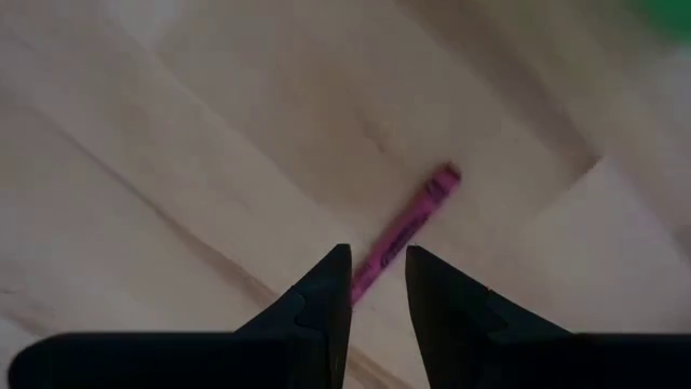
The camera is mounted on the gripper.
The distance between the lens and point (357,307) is 158 millimetres.
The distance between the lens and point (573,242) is 150 millimetres.
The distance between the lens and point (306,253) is 150 millimetres.
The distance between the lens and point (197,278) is 154 millimetres.
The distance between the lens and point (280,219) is 146 millimetres.
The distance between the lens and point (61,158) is 138 millimetres.
